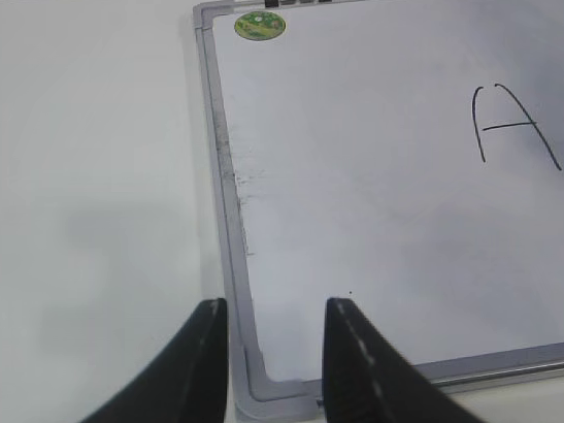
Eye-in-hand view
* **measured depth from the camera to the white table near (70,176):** 44.0 centimeters
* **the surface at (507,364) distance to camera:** 33.6 centimeters
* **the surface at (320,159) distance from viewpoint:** 44.7 centimeters
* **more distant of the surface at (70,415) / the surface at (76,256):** The surface at (76,256)
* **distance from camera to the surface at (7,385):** 33.0 centimeters
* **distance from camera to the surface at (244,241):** 39.4 centimeters
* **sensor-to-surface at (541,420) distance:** 32.1 centimeters
